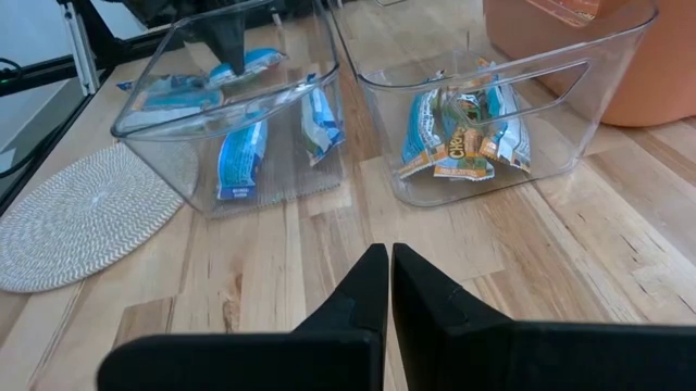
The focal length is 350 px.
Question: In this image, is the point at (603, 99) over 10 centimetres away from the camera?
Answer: Yep

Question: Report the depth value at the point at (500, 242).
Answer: About 22.7 centimetres

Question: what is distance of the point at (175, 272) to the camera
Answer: About 26.5 centimetres

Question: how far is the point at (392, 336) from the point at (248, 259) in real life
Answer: About 12.1 centimetres

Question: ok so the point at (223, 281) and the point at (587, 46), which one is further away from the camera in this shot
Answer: The point at (223, 281)

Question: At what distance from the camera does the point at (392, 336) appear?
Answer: About 19.9 centimetres

